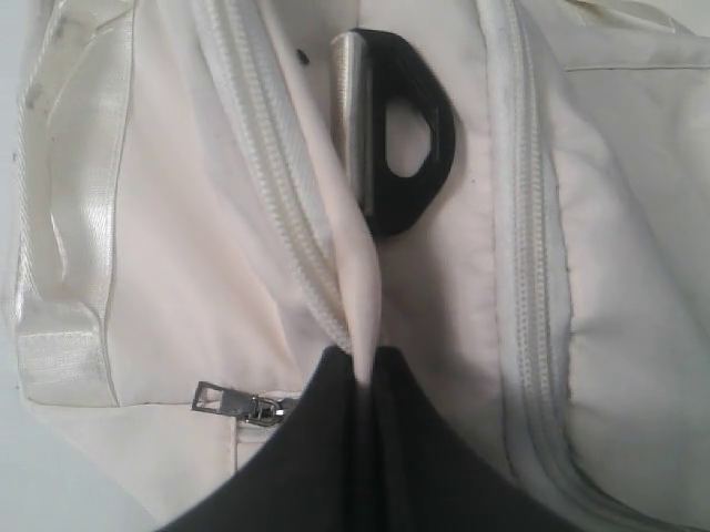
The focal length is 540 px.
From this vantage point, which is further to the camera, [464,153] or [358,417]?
[464,153]

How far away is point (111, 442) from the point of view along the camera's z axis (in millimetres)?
227

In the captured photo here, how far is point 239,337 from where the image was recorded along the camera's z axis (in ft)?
0.689

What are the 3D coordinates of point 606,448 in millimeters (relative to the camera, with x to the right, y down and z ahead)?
(63, 51, 138)

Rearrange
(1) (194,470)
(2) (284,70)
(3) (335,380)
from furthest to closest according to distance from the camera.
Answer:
(1) (194,470) → (2) (284,70) → (3) (335,380)

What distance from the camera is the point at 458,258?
5.80 inches

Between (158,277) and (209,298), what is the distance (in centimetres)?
2.2

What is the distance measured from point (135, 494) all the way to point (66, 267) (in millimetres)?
101

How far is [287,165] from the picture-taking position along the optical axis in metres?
0.121

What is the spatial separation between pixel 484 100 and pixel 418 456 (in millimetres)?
100

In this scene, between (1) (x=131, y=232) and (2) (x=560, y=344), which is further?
(1) (x=131, y=232)

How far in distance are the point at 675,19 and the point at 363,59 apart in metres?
0.295

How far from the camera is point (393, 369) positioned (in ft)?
0.336

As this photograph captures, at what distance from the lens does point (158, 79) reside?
237 mm

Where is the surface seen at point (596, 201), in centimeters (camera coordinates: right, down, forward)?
(6.2, -1.0, 13.9)

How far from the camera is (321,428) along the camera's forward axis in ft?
0.273

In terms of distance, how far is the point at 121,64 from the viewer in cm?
23.7
